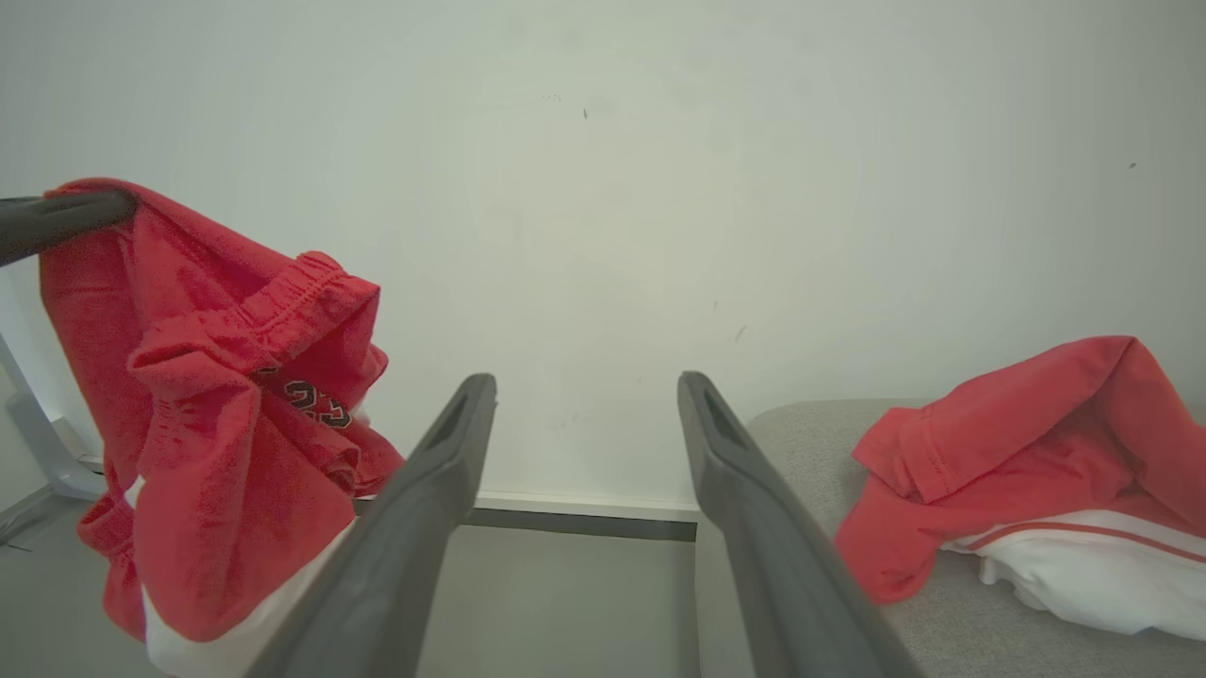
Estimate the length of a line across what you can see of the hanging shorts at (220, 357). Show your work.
Actual span ≈ 15.9 cm
Endpoints: (198, 213), (258, 606)
Apparent span = √((258 − 198)² + (606 − 213)²) = 398 px
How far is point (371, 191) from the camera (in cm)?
53.5
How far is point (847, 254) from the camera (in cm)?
49.8
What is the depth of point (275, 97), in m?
0.500
